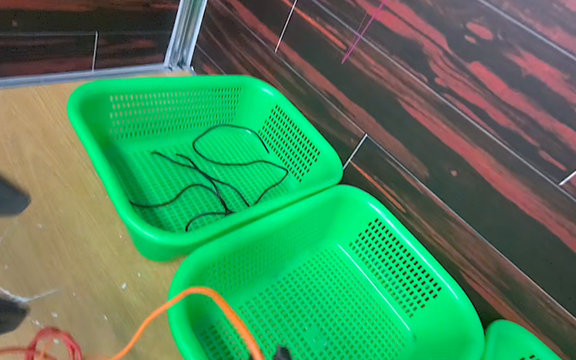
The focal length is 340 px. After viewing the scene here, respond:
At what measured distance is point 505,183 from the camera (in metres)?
0.476

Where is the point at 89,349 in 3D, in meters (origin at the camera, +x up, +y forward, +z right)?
(-0.159, 0.332, -0.200)

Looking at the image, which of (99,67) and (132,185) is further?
(99,67)

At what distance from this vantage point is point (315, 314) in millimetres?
474

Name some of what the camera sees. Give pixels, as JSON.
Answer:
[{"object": "orange cable", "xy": [190, 293]}]

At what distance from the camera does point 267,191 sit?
1.888 feet

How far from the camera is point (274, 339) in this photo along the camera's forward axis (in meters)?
0.423

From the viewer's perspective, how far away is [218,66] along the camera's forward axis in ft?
2.441

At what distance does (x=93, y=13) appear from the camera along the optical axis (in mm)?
596

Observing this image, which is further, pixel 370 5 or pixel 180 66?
pixel 180 66

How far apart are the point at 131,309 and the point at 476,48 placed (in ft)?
1.686

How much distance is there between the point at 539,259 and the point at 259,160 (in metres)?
0.441

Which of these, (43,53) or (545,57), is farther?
(43,53)

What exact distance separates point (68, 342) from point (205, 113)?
392 mm

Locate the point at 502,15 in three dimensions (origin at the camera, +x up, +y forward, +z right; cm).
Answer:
(18.6, 42.4, 25.7)

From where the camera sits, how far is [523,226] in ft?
1.568

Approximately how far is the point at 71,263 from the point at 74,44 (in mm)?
430

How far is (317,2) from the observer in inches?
22.02
